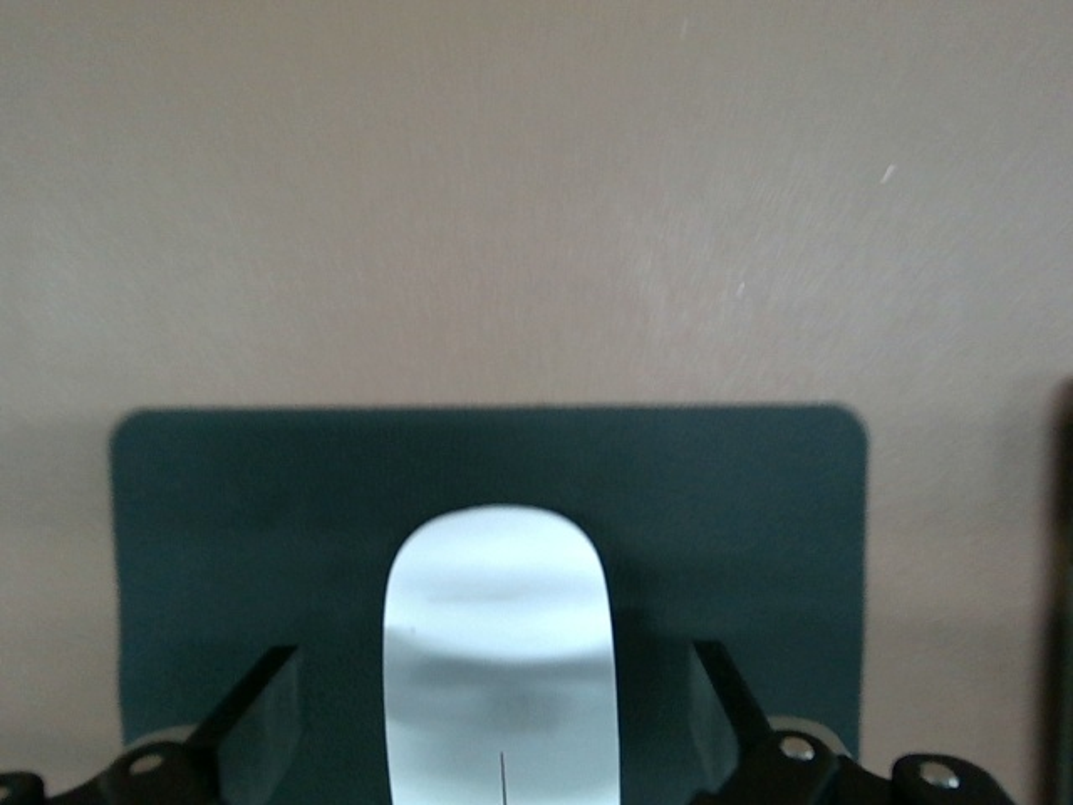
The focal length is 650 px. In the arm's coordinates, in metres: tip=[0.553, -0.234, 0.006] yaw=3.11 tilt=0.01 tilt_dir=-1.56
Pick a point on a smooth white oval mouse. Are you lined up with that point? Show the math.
Smooth white oval mouse: at (498, 654)
Going straight down, the gripper lands at: (500, 655)
Error right in the image ≈ 0.000 m
Error up in the image ≈ 0.000 m
Image right, in the arm's axes = (cos(yaw), sin(yaw)) = (cos(3.11), sin(3.11)) = (-1.000, 0.032)
Image up, in the arm's axes = (-sin(yaw), cos(yaw)) = (-0.032, -1.000)
Move = error right × image right + error up × image up = 0.000 × (-1.000, 0.032) + 0.000 × (-0.032, -1.000) = (0.000, 0.000) m
New position = tip + move = (0.553, -0.234) + (0.000, 0.000) = (0.553, -0.234) m
Length of the move = √(0.000² + 0.000²) = 0.000 m
Lined up (within 0.02 m)? 0.000 < 0.02, so yes
